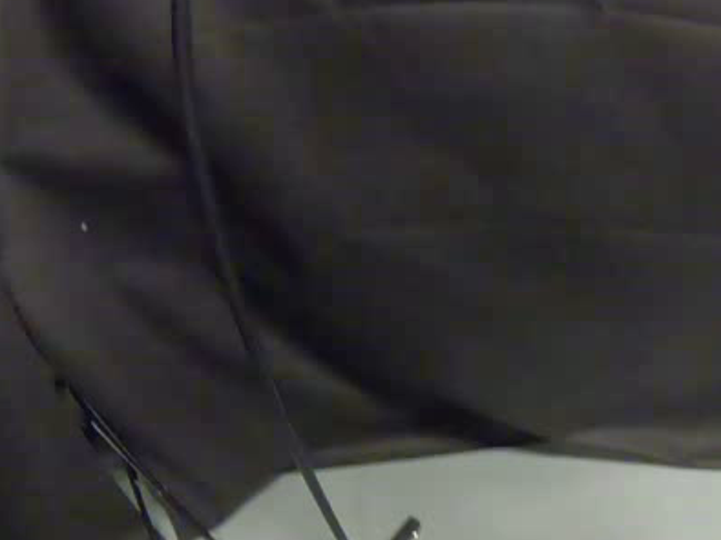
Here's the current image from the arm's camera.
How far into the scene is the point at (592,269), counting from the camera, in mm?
776 mm

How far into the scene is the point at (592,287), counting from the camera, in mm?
791 mm

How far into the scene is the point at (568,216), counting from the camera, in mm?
743 mm

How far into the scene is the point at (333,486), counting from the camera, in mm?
1125 mm

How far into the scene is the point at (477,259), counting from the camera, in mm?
807 mm

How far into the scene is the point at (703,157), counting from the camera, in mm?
656 mm

